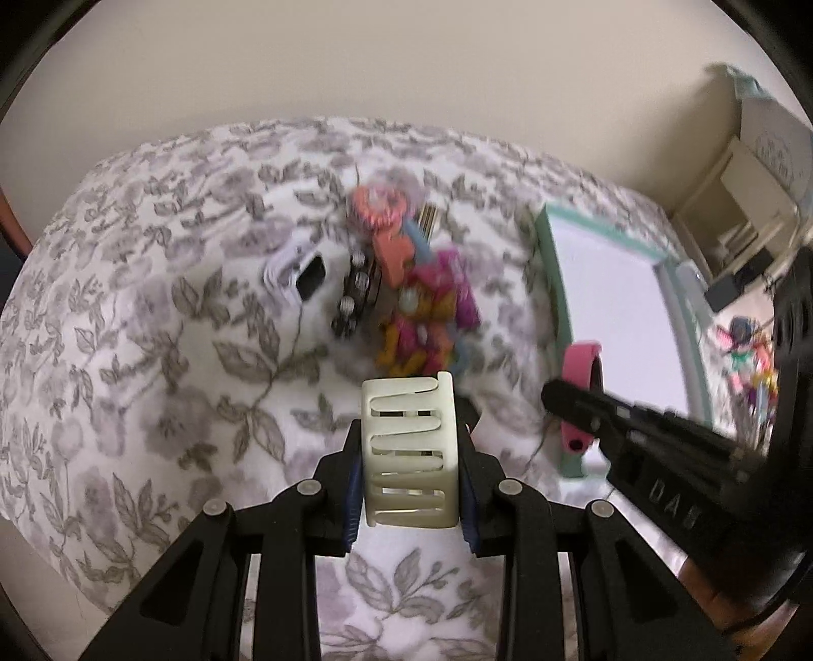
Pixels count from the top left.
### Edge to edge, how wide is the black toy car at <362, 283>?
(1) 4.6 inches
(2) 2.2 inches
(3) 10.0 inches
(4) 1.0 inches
(4)

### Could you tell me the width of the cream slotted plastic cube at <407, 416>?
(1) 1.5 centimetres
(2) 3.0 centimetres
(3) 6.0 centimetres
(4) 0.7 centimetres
(2)

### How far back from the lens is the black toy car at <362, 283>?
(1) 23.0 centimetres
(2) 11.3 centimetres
(1)

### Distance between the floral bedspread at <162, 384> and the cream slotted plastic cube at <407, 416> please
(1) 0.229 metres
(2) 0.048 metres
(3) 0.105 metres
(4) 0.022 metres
(1)

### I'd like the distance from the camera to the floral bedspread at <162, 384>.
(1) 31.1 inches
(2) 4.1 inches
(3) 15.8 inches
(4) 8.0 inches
(4)

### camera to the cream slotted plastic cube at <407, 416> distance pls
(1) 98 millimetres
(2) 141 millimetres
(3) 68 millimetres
(1)

